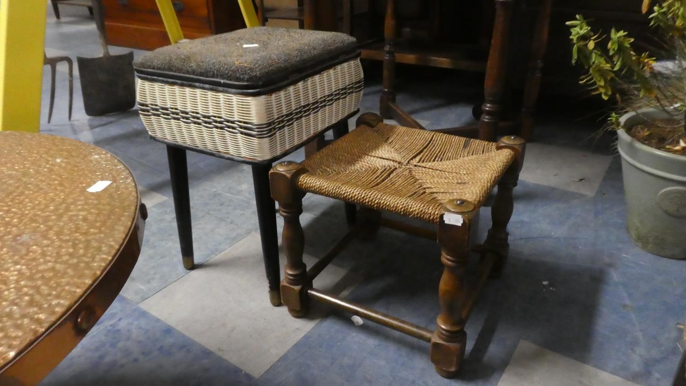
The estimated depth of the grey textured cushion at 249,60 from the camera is 1.3 m.
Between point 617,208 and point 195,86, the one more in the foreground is point 195,86.
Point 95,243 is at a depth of 0.8 m.
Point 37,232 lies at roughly 0.8 m from the camera.
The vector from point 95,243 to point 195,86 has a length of 0.6 m.
